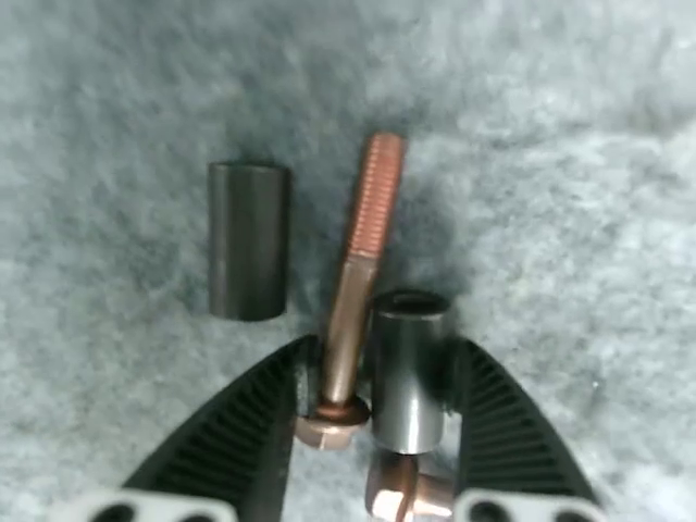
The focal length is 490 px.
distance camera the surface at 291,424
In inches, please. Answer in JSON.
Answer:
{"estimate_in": 4.3}
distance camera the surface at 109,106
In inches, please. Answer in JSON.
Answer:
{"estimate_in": 4.4}
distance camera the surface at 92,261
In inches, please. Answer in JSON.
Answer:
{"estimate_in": 4.7}
